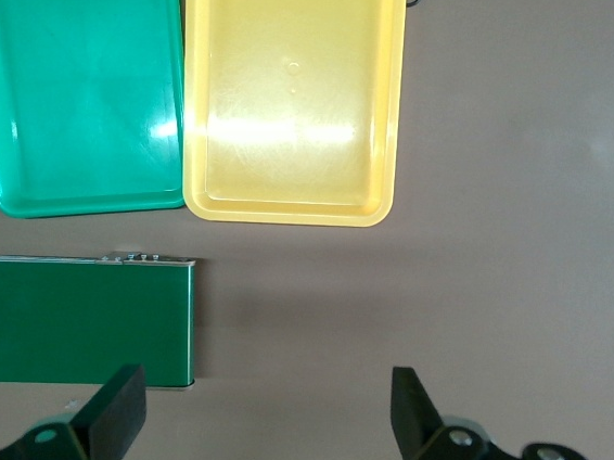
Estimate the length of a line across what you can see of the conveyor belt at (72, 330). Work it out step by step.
Real size ≈ 15.3 cm
Edges: (72, 383), (73, 258)
Size in pixels = √((73 - 72)² + (383 - 258)²) = 125 px
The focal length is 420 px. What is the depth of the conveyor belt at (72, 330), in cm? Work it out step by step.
Distance from the camera = focal length · real size / size in pixels = 420 · 15.3 / 125 = 51.4 cm
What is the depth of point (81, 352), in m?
0.501
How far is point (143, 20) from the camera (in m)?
0.524
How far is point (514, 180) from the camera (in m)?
0.562
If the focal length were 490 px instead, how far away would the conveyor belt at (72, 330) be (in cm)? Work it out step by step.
Distance from the camera = focal length · real size / size in pixels = 490 · 15.3 / 125 = 60.0 cm
